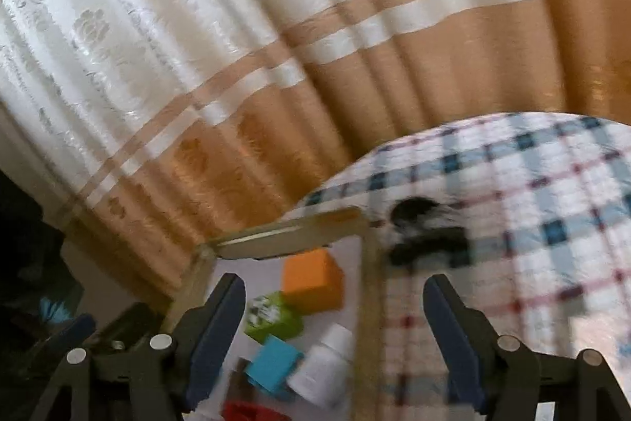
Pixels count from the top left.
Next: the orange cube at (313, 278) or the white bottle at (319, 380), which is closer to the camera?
The white bottle

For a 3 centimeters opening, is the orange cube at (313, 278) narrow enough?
Nope

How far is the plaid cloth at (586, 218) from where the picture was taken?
Approximately 19.0 centimeters

